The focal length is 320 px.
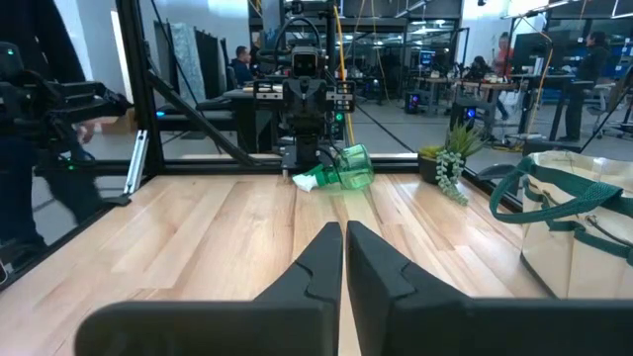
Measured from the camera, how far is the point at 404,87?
5.61 meters

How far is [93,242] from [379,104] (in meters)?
5.72

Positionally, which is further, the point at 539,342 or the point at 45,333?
the point at 45,333

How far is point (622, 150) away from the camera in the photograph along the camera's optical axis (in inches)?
164.75

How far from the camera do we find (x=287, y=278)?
6.6 centimetres

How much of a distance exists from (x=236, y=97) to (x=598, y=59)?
209.82 inches

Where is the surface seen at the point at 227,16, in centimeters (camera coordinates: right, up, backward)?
(-137.7, 264.5, -513.1)

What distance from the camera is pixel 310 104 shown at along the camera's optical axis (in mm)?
534

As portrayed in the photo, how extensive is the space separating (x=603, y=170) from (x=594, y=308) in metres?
0.45

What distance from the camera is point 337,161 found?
68.4 cm

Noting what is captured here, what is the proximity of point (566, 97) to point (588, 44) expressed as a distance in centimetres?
73.9

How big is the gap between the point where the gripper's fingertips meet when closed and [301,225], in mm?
415

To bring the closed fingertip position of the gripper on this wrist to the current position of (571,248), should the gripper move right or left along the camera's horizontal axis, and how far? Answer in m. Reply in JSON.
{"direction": "right", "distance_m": 0.239}

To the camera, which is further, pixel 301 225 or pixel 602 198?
pixel 301 225

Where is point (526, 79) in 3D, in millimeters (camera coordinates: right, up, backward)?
(2873, 1355, -4267)

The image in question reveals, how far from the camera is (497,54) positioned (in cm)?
482.0

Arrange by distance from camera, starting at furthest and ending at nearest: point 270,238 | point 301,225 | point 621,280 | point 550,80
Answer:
1. point 550,80
2. point 301,225
3. point 270,238
4. point 621,280

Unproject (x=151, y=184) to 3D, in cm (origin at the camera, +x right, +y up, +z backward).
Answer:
(-35.7, -0.9, -70.3)

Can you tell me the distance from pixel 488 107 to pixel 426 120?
973 millimetres

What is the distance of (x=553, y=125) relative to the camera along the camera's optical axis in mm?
4388

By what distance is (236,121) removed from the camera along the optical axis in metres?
1.23

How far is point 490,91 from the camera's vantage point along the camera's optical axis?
473.3 centimetres

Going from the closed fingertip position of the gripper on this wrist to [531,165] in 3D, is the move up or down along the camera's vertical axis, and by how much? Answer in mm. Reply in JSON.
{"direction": "up", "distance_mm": 35}

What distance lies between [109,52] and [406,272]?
6.70 m

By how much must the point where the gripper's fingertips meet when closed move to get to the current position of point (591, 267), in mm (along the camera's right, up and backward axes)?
(241, -60, -177)

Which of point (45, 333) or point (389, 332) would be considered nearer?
point (389, 332)

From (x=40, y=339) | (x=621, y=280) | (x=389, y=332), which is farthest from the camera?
(x=40, y=339)
